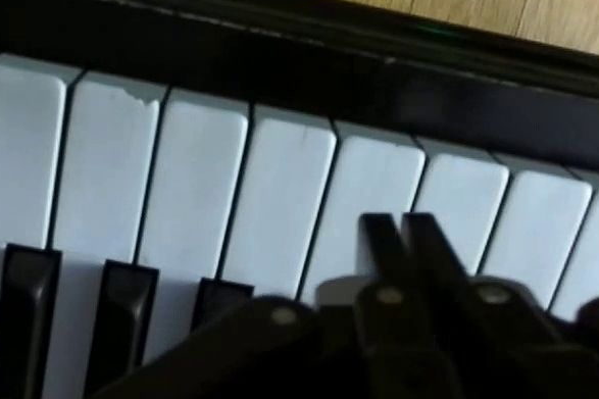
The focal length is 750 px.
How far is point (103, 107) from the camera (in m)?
0.191
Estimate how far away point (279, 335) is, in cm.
11.4
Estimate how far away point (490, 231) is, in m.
0.205
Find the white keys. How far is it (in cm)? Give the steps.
Position in the image: (112, 150)
Edge pixels: (53, 247), (130, 261)
Apparent span = sqrt((130 - 53)**2 + (261 - 247)**2) = 78 px
Actual span ~ 2.1 cm
Depth = focal length * actual span / apparent span = 750 * 2.1 / 78 = 20.2 cm
